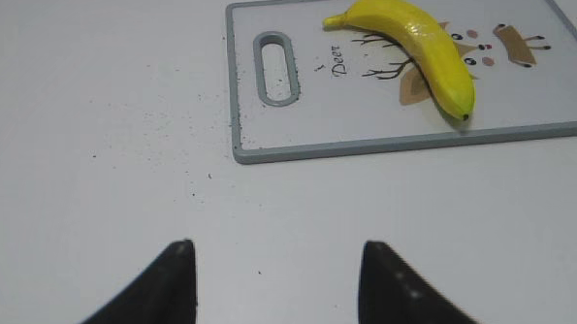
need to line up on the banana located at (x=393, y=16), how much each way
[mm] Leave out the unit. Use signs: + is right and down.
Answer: [+119, -31]
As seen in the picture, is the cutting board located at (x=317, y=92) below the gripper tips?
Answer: no
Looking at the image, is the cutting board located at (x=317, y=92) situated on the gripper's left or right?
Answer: right
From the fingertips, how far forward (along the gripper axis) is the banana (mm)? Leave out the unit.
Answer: 393
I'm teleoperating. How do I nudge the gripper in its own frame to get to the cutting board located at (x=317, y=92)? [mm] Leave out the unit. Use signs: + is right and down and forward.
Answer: [+42, +35, +349]
